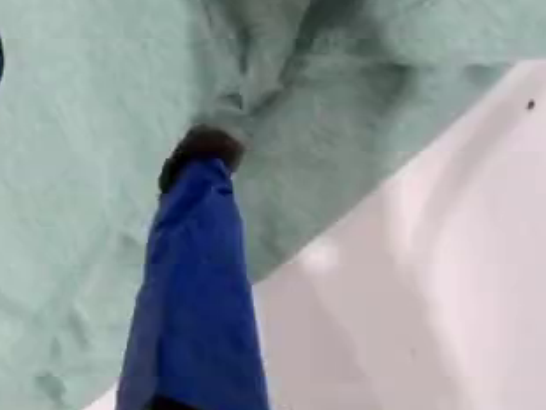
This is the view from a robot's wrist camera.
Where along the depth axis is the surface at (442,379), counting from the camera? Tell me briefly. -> The camera is 28.5 centimetres from the surface at (442,379).
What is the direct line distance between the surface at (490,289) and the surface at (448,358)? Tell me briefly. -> Just about 2.6 centimetres.
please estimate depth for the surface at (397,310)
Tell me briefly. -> Around 28.3 centimetres.
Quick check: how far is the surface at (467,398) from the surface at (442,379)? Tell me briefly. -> Just about 0.9 centimetres.
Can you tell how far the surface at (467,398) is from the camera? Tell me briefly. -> Maybe 28.3 centimetres.
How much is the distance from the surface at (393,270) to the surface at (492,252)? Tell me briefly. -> It's about 2.9 centimetres.
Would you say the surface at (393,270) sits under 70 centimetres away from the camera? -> Yes.
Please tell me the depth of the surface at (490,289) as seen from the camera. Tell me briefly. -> The depth is 27.5 centimetres.
